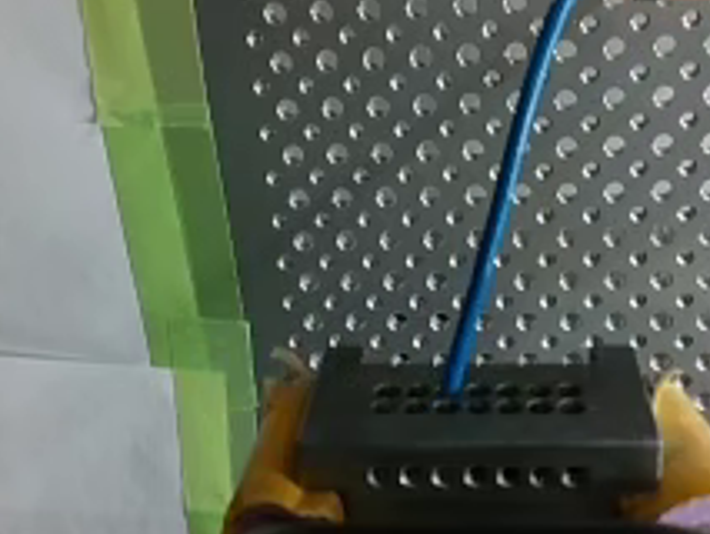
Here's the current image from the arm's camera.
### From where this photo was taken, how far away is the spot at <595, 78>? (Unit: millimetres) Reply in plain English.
From the viewpoint of this photo, the spot at <595, 78> is 409 mm away.

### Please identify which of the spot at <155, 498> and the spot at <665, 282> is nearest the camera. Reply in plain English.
Between the spot at <155, 498> and the spot at <665, 282>, the one more in the foreground is the spot at <665, 282>.

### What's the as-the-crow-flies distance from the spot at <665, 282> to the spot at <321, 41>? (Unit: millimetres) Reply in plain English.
distance from the spot at <665, 282> to the spot at <321, 41> is roughly 181 mm

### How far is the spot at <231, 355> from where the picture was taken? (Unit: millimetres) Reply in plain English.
Looking through the camera, the spot at <231, 355> is about 490 mm away.

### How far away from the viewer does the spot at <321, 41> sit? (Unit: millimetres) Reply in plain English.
In this image, the depth of the spot at <321, 41> is roughly 426 mm.

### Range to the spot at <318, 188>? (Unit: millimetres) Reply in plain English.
Measured from the camera, the spot at <318, 188> is 450 mm away.

